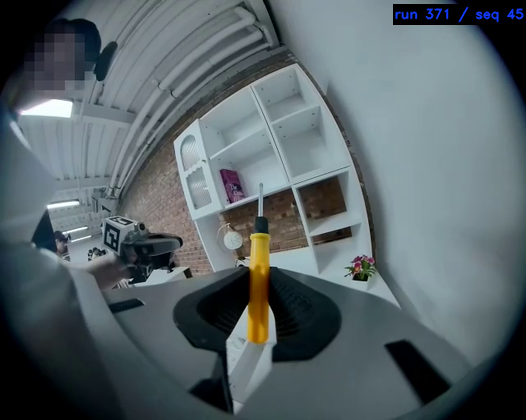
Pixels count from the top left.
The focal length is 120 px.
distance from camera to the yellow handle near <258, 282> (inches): 4.0
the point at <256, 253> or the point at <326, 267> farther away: point at <326, 267>
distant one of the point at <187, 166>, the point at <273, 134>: point at <187, 166>
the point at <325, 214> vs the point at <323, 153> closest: point at <323, 153>
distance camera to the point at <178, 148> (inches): 31.5
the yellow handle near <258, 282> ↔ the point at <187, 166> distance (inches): 37.4
